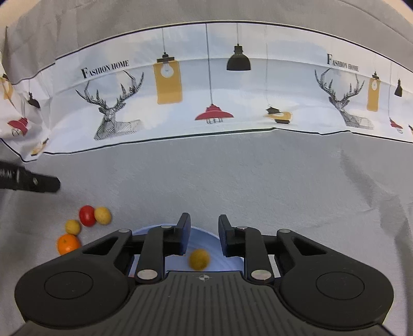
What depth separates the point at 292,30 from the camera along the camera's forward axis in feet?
1.053

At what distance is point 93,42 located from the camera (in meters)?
0.318

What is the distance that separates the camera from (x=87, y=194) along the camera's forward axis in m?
0.290

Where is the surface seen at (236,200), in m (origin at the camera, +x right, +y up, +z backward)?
(0.045, -0.038, -0.274)

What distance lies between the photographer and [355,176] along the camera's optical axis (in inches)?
10.92

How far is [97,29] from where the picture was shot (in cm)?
30.0

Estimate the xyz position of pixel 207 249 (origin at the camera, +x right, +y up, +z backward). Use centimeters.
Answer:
(0.3, -9.2, -22.0)

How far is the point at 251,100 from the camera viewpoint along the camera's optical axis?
422mm

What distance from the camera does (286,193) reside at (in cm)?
27.5

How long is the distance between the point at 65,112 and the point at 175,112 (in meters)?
0.329

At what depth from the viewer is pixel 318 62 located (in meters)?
0.362

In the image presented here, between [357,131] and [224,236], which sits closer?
[224,236]

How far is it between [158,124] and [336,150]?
0.373 metres

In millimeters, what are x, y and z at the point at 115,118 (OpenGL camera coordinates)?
(-215, 134, -417)

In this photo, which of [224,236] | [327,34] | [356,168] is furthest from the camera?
[327,34]

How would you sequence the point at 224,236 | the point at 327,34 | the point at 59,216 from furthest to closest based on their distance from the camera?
1. the point at 327,34
2. the point at 59,216
3. the point at 224,236

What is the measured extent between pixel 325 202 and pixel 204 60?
0.377m

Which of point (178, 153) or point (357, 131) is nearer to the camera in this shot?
point (178, 153)

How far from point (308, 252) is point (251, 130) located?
0.312 m

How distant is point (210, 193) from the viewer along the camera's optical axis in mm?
284

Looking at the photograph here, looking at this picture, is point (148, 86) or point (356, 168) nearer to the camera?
point (356, 168)

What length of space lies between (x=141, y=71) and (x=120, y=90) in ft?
0.244

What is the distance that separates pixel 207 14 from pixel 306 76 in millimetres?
279
